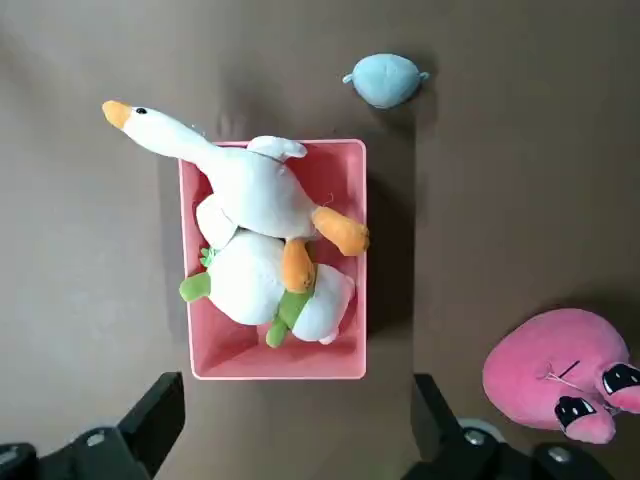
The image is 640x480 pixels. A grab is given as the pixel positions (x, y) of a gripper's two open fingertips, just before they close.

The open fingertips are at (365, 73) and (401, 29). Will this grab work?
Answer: No

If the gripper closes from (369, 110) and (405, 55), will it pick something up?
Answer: Yes

